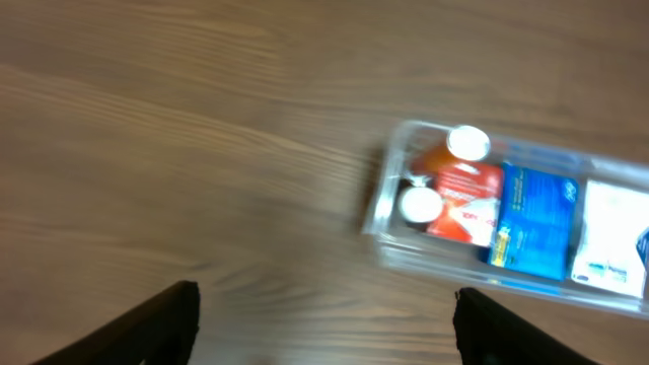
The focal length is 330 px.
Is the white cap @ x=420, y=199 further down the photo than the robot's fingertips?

No.

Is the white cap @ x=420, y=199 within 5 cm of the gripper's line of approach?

no

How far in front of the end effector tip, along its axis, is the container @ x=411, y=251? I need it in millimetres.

Around 238 mm forward.

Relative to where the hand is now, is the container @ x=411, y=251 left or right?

Should be right.

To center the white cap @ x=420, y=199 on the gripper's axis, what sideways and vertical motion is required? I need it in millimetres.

It's 77 mm right and 57 mm down in the gripper's frame.

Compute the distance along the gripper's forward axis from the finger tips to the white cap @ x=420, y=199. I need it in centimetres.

Something like 16.4 cm.

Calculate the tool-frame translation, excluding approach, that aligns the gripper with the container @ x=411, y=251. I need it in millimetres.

It's 99 mm right and 167 mm down.

